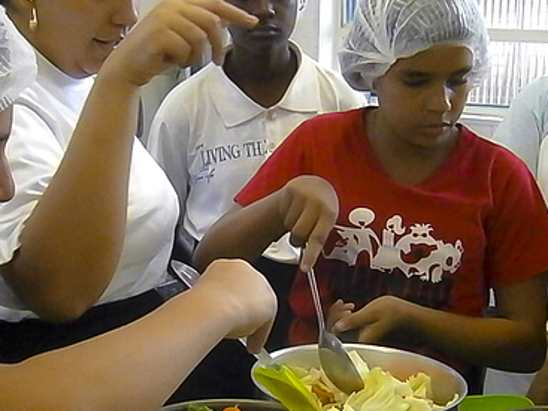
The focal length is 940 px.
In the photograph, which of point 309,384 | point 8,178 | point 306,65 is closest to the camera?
point 8,178

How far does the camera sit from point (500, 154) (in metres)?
1.35

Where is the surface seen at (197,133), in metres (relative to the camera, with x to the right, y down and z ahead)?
(-0.16, -0.15, 1.99)

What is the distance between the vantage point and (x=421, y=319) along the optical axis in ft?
3.93

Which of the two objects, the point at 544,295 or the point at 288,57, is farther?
the point at 288,57

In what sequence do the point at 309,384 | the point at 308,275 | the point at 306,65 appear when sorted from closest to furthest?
the point at 309,384
the point at 308,275
the point at 306,65

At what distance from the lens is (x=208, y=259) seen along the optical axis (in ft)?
4.56

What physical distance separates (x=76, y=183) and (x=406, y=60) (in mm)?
619

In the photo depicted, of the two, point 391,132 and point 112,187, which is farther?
point 391,132

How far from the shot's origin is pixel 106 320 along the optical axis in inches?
44.4

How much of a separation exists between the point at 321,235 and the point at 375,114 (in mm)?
338

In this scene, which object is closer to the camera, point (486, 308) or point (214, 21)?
point (214, 21)

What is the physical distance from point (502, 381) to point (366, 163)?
0.88 meters

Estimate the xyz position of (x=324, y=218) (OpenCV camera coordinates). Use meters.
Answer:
(0.06, 0.02, 1.16)

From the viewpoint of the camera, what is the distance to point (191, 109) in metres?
2.00

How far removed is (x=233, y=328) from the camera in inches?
31.5

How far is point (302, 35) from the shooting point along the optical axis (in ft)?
9.65

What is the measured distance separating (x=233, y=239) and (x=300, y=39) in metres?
1.71

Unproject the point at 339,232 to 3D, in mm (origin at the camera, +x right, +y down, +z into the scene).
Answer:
(92, 37, 1313)

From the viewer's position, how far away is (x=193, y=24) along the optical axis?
0.91 metres

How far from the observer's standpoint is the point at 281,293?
159cm

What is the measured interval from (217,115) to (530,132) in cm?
65

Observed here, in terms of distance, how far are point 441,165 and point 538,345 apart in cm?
29
